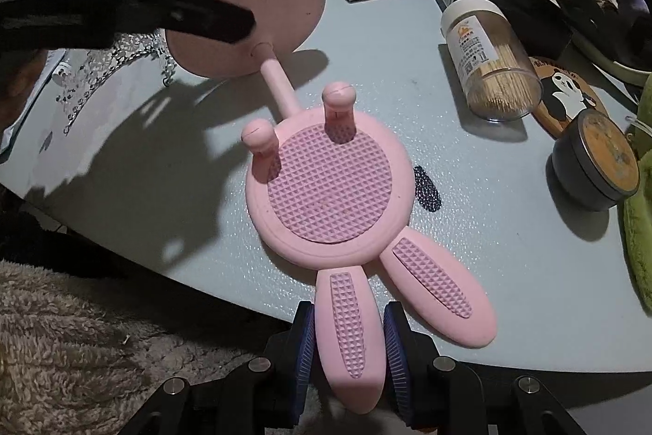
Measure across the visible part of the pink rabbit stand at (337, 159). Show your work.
Actual span ~ 7.4 cm
Opposite edges: (247, 207), (391, 132)
Apparent span = sqrt((391 - 247)**2 + (207 - 132)**2) = 162 px
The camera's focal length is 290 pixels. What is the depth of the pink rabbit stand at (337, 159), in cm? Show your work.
Distance from the camera = focal length * actual span / apparent span = 290 * 7.4 / 162 = 13.2 cm
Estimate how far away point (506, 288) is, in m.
0.136
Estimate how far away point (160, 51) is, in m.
0.202
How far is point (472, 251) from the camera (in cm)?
14.2
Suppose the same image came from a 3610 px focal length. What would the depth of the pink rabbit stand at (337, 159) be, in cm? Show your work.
Distance from the camera = focal length * actual span / apparent span = 3610 * 7.4 / 162 = 164.9 cm
